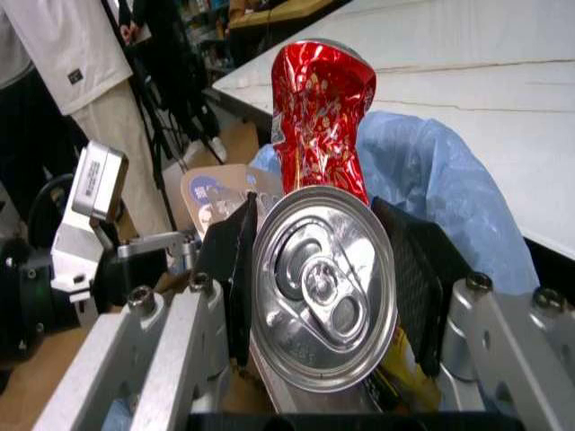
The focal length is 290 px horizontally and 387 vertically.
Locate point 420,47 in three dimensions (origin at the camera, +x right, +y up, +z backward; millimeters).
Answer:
(207, 194, -441)

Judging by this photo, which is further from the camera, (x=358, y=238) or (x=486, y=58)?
(x=486, y=58)

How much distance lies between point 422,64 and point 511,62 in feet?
0.34

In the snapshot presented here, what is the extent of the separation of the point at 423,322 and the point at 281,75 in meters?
0.11

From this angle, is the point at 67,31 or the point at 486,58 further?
the point at 67,31

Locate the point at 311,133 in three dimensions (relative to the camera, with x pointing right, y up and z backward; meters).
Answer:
(0.014, 0.032, -0.149)

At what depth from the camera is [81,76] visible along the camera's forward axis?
0.95 m

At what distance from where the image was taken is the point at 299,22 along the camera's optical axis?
1.45 metres

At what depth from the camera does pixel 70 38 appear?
90.5cm

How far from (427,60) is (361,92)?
317mm

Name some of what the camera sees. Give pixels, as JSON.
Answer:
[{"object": "crushed red can", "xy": [322, 269]}]

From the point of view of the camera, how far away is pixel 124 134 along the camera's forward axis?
3.483 feet

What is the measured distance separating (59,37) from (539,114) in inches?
45.83

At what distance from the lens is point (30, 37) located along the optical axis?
0.86 m

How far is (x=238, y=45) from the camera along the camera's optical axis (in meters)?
1.98

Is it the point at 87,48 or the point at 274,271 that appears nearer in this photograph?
the point at 274,271

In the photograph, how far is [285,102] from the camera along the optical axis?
0.499 ft

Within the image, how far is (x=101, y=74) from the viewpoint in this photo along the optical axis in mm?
969
